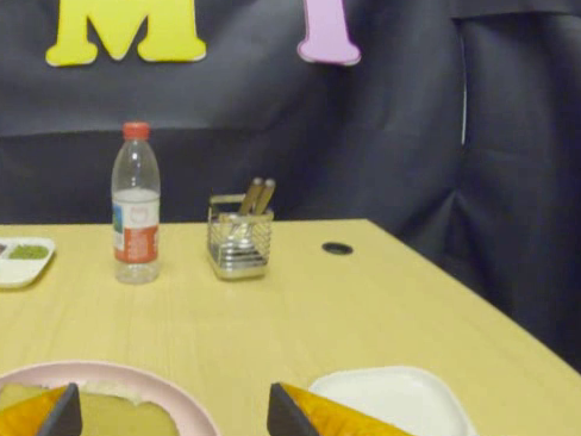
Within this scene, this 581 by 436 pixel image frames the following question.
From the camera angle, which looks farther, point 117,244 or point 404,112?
point 404,112

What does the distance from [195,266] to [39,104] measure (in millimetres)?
535

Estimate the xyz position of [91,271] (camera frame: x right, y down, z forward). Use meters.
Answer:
(-0.286, 0.090, 0.499)

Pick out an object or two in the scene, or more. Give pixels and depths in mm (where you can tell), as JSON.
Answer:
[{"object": "white tray", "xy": [401, 397], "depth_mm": 308}, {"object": "wire holder", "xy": [239, 236]}, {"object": "bottle", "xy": [133, 204], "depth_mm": 454}, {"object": "pale wooden bench", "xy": [247, 310], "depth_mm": 467}]

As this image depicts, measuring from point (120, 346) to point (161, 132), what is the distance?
579 millimetres

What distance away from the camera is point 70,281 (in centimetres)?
45.6

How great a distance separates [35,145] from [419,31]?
1028mm

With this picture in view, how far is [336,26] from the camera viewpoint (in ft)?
2.760

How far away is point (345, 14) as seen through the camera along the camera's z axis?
84.0cm

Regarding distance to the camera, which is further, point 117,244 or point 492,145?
point 492,145

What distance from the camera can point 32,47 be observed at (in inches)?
24.11

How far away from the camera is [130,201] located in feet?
1.483

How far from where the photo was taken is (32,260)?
462 mm

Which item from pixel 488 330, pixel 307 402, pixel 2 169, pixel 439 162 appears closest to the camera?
pixel 307 402

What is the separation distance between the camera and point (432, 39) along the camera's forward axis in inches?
35.45

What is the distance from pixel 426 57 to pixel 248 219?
78.2 centimetres

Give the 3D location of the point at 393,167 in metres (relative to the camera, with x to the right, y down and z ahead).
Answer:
(0.287, -0.154, 1.015)

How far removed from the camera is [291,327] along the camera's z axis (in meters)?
0.444
